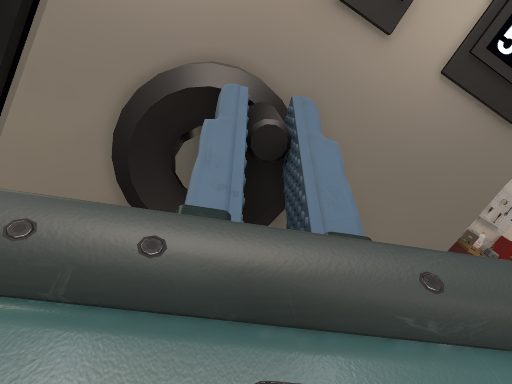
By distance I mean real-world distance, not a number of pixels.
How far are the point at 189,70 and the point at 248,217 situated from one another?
7.3 centimetres

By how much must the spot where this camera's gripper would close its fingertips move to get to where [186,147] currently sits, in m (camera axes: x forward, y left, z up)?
(0.015, 0.035, -0.013)

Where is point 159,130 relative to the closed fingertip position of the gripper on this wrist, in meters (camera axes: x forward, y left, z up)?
(0.014, 0.047, -0.005)

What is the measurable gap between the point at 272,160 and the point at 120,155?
0.256ft

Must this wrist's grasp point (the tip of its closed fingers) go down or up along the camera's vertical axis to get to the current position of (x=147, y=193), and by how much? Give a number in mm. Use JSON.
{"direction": "down", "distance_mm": 33}

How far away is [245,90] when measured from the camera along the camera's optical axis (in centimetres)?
13.8

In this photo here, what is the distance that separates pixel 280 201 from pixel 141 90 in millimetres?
82

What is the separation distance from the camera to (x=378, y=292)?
0.06 m

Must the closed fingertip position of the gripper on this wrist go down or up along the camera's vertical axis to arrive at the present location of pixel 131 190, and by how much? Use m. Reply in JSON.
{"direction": "down", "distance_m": 0.032}

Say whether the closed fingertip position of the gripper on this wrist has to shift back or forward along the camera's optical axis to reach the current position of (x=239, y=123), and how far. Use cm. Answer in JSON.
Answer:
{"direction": "back", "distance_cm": 2.9}

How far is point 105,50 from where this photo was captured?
0.18m

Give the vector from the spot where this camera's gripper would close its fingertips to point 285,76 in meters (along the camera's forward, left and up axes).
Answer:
(0.039, -0.012, 0.027)

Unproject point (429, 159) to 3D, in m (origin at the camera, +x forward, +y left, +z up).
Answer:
(0.210, -0.101, 0.019)

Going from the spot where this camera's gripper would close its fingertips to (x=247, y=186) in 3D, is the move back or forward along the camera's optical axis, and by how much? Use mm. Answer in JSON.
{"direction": "forward", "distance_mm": 28}

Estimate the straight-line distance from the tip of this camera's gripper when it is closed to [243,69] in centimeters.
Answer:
3.7

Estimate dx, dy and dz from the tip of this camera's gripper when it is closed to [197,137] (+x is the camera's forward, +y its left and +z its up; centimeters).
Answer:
(1.3, 3.0, -0.8)

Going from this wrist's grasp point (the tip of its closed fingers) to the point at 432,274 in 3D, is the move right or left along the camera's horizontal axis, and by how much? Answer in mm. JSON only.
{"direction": "right", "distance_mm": 29}

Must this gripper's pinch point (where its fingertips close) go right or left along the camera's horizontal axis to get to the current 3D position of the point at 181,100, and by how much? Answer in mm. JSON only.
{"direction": "left", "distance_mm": 36}

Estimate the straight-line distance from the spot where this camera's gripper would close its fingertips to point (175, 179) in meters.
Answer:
0.06

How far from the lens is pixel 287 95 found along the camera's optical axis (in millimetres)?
192
